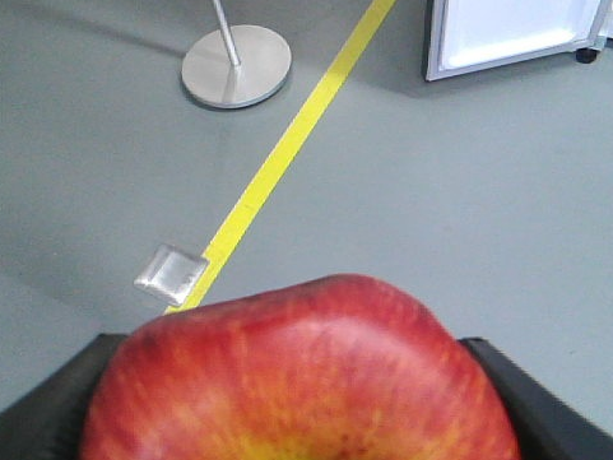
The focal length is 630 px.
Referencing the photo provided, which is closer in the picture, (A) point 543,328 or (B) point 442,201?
(A) point 543,328

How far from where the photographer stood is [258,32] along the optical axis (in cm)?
161.4

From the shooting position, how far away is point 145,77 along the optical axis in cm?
161.9

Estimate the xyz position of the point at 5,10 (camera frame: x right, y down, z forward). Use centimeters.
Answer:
(-88.8, -64.8, 185.3)

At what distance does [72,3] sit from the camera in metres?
1.833

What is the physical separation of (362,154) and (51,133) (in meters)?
0.770

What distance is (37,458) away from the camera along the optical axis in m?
0.078

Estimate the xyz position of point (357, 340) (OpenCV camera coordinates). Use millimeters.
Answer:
(8, 16, 93)

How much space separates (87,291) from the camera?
50.70 inches

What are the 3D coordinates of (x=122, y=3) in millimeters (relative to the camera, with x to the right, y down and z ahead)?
(-527, -652, 1802)

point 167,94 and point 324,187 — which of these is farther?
point 167,94

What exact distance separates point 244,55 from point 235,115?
0.576ft

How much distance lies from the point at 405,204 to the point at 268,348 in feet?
4.081

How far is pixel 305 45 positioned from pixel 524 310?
0.870 meters

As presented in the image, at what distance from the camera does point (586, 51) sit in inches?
57.26

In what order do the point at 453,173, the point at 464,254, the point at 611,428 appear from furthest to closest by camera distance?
the point at 453,173, the point at 464,254, the point at 611,428

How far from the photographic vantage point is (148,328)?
0.336 feet

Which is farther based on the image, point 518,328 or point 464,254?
point 464,254

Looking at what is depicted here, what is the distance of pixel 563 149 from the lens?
4.415 ft

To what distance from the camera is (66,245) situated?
1.357 m

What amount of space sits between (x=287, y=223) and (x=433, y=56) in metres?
0.476

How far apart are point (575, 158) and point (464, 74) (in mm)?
332

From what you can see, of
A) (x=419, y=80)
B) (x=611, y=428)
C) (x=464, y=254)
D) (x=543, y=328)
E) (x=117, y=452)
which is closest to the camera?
(x=117, y=452)
